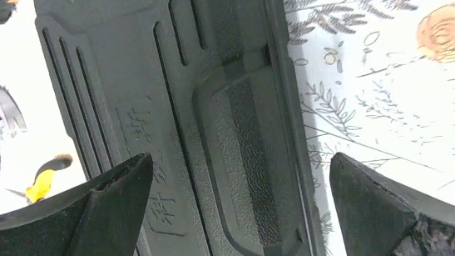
closer to TCP (the tool case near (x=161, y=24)/the hammer): the tool case
